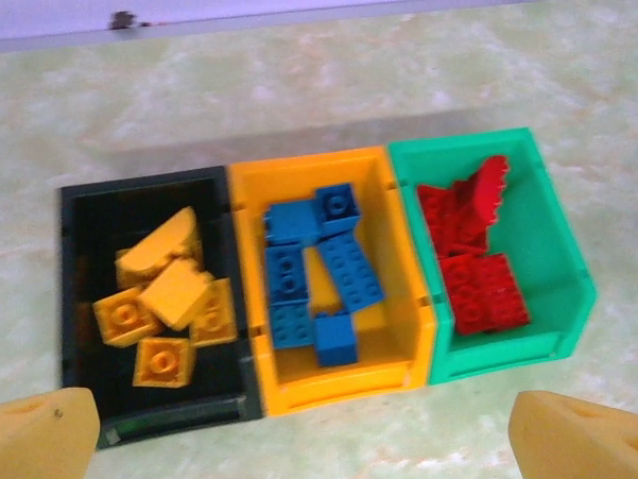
Check whether the black bin located at (73, 288) sits less than 29 centimeters away from the jaw tips. Return a boolean. Answer: True
